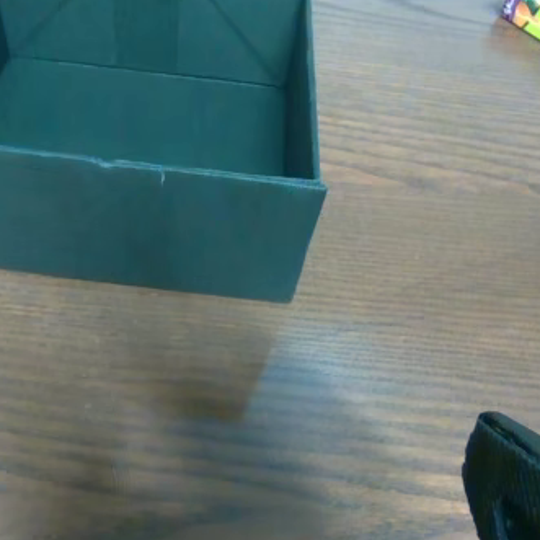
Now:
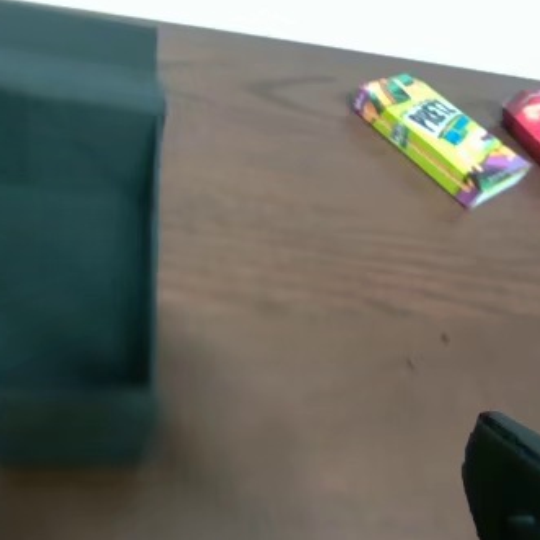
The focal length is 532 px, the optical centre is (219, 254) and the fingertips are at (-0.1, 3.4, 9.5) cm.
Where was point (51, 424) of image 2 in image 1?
[213, 219]
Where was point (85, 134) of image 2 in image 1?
[234, 6]
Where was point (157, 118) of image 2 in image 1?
out of view
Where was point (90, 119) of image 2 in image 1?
out of view
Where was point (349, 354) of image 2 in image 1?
[509, 230]
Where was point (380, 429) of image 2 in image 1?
out of view
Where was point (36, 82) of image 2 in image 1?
out of view
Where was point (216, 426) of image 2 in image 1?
[365, 278]
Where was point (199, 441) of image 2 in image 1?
[349, 288]
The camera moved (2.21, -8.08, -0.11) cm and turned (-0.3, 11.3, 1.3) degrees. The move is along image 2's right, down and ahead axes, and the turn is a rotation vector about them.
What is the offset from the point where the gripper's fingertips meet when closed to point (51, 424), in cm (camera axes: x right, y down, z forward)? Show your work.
Match in image 1: (213, 219)
Lens distortion: small
Without the rotation = (213, 219) rotated by (0.3, -11.3, -1.3) degrees = (106, 217)
Parallax in y = 217 − 424 = -207 px
Pixels from centre = 217 − 254 = -37 px
Depth = (focal length × move down − pixels from centre × move ahead) / parallax = (532 × (-8.08) − (-37) × (-0.11)) / (-207) = (-4298.56 − 4.07) / (-207) = -4302.63 / (-207) = 20.8 cm
Right of the camera = (x − centre x) × depth / focal length = (51 − 219) × 20.8 / 532 = -6.6 cm
Down from the camera = (y − centre y) × depth / focal length = (424 − 254) × 20.8 / 532 = 6.6 cm
Offset = (right, down, depth) − fingertips = (-6.6, 6.6, 20.8) − (-0.1, 3.4, 9.5) = (-6.5, 3.2, 11.3) cm
Between the fingers? no
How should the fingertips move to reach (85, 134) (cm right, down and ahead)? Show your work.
Match in image 1: (234, 6)
Lens distortion: small
Without the rotation = (234, 6) rotated by (0.3, -11.3, -1.3) degrees = (122, 0)
Parallax in y = 0 − 134 = -134 px
Pixels from centre = 0 − 254 = -254 px
Depth = (focal length × move down − pixels from centre × move ahead) / parallax = (532 × (-8.08) − (-254) × (-0.11)) / (-134) = (-4298.56 − 27.94) / (-134) = -4326.5 / (-134) = 32.3 cm
Right of the camera = (x − centre x) × depth / focal length = (85 − 219) × 32.3 / 532 = -8.1 cm
Down from the camera = (y − centre y) × depth / focal length = (134 − 254) × 32.3 / 532 = -7.3 cm
Offset = (right, down, depth) − fingertips = (-8.1, -7.3, 32.3) − (-0.1, 3.4, 9.5) = (-8.0, -10.7, 22.8) cm
Between the fingers? no
